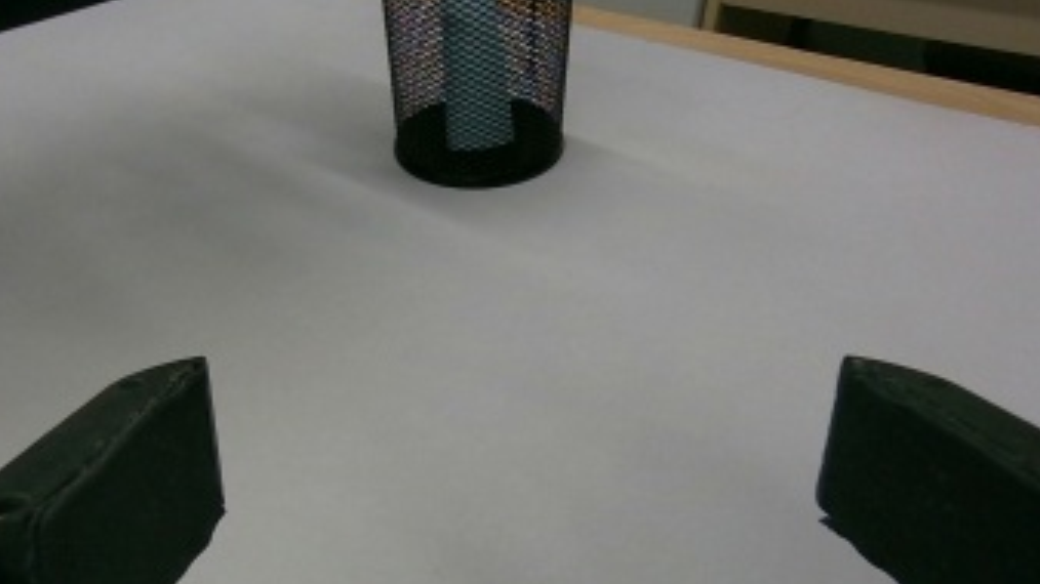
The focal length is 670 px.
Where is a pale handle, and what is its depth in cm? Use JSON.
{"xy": [478, 66], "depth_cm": 26.6}
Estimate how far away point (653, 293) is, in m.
0.244
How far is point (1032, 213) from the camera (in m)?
0.270
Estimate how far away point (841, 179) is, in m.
0.295
